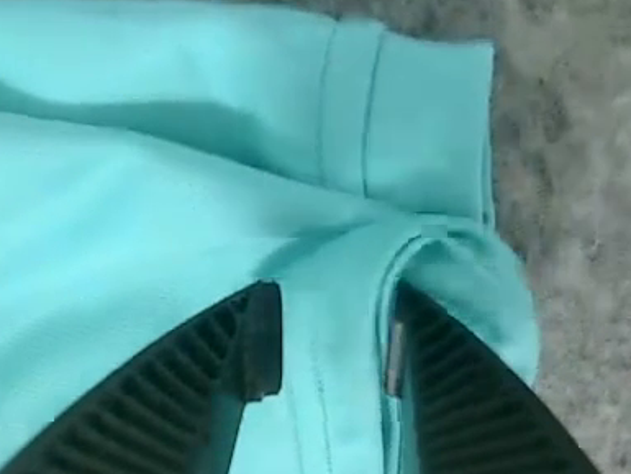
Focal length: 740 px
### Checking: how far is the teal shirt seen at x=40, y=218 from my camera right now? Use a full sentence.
The teal shirt seen at x=40, y=218 sits 13.8 centimetres from the camera.

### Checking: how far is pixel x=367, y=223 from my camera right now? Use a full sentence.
Pixel x=367, y=223 sits 13.6 centimetres from the camera.

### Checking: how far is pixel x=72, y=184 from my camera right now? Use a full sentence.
Pixel x=72, y=184 sits 13.3 centimetres from the camera.

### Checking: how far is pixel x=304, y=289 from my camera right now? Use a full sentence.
Pixel x=304, y=289 sits 13.8 centimetres from the camera.

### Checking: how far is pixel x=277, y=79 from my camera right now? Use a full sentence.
Pixel x=277, y=79 sits 13.0 centimetres from the camera.

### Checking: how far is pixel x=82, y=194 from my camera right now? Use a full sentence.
Pixel x=82, y=194 sits 13.4 centimetres from the camera.

